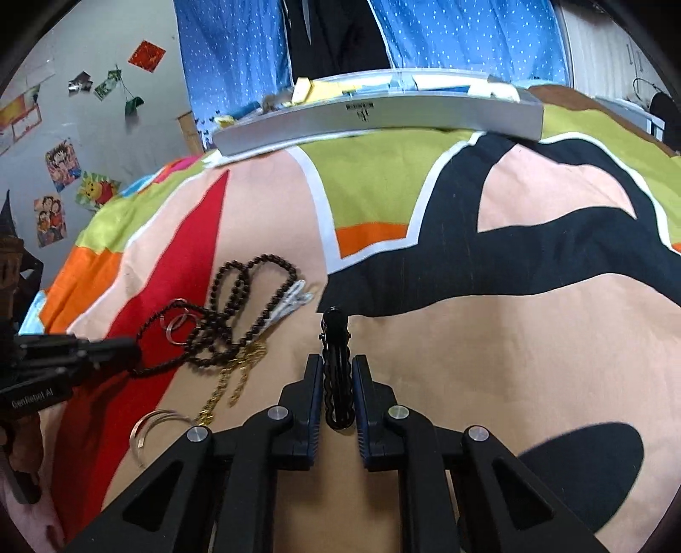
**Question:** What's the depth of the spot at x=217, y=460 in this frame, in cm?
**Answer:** About 6.2 centimeters

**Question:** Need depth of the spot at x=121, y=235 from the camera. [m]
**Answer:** About 0.332 meters

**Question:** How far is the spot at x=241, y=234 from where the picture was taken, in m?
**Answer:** About 0.214 meters

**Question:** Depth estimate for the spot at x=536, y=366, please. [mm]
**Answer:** About 101 millimeters

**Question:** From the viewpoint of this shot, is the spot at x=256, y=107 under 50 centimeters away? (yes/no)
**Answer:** Yes

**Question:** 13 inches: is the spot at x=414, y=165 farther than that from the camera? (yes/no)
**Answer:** No

